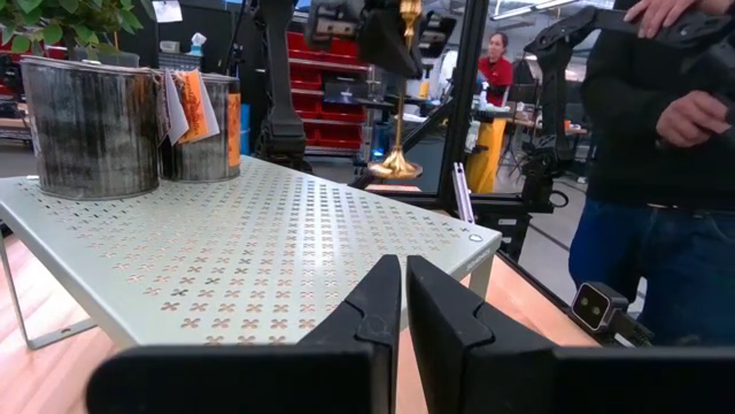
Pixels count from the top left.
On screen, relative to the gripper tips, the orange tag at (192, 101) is higher.
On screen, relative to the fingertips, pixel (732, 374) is lower.
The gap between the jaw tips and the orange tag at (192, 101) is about 25.9 cm.
